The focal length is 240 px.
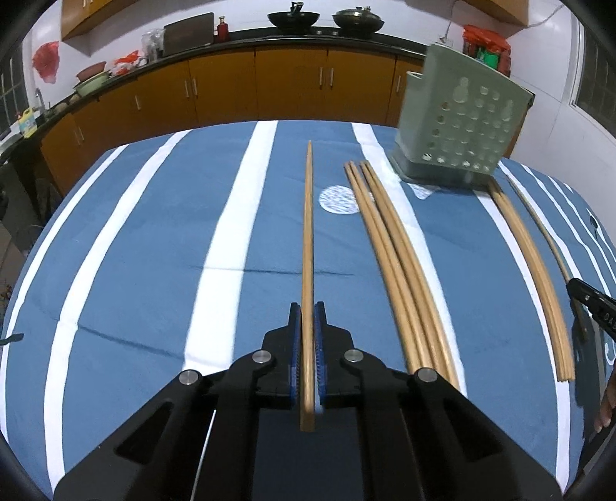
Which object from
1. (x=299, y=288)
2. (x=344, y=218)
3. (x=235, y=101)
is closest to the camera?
(x=299, y=288)

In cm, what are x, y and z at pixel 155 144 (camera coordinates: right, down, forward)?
(-22.4, -15.6, 27.3)

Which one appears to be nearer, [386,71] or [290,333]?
[290,333]

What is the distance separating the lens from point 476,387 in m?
0.10

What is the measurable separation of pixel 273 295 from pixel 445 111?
205 millimetres

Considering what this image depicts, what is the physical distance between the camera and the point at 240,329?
12.4cm

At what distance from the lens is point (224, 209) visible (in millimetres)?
184

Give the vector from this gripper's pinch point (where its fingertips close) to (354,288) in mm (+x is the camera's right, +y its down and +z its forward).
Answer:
(30, -11, 13)

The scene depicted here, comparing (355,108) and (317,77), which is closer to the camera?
(317,77)

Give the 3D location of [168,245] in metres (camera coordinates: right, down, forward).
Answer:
(-0.105, -0.004, 0.159)

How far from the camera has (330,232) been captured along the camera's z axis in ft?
0.56

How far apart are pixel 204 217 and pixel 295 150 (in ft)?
0.42

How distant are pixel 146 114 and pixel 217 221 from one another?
1.55 metres

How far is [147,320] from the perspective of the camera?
0.397 ft

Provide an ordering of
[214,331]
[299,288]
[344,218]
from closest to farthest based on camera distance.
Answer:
1. [214,331]
2. [299,288]
3. [344,218]

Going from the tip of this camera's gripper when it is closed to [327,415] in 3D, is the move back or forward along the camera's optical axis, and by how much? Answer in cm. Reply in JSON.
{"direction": "back", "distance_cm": 3.4}

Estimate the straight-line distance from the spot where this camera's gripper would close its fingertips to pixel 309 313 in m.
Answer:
0.01

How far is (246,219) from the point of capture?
17.8 cm

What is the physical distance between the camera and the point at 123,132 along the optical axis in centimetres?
112.1

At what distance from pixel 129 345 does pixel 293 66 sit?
134.6 centimetres

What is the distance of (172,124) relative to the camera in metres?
1.16

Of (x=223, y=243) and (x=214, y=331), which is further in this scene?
(x=223, y=243)

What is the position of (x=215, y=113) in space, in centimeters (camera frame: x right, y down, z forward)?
(-54.3, -80.4, 116.0)

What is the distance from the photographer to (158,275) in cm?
14.2

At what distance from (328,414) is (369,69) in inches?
55.84

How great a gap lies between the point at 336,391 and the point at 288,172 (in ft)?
0.65

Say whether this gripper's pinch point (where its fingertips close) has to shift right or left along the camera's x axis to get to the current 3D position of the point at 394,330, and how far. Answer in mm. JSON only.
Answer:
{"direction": "right", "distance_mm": 51}
